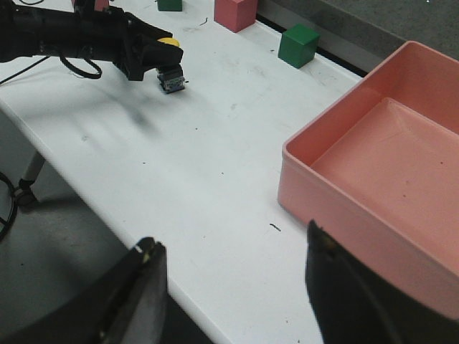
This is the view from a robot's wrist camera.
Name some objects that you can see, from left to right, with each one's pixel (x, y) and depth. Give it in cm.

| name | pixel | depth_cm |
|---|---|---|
| green cube | [298, 45] | 60.0 |
| pink plastic bin | [378, 169] | 49.3 |

